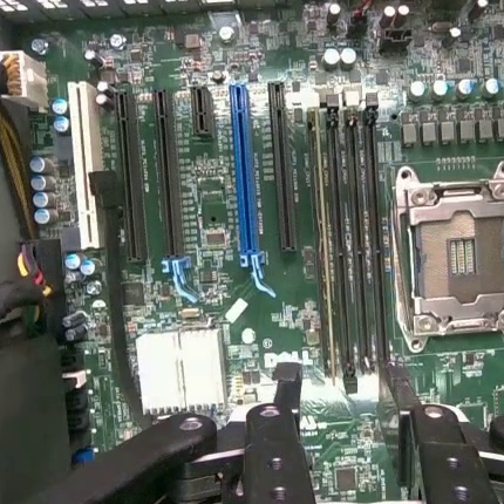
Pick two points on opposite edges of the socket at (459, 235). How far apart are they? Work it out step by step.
True size ~ 8.4 cm
Edges: (457, 181), (465, 333)
Apparent size = sqrt((465 - 457)**2 + (333 - 181)**2) = 152 px
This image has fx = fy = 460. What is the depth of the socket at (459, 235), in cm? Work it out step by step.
Distance from the camera = focal length * true size / apparent size = 460 * 8.4 / 152 = 25.4 cm
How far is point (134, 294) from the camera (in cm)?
25.2
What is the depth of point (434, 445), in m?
0.09
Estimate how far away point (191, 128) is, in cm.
25.0
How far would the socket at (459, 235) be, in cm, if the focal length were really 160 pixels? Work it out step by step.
Distance from the camera = focal length * true size / apparent size = 160 * 8.4 / 152 = 8.8 cm
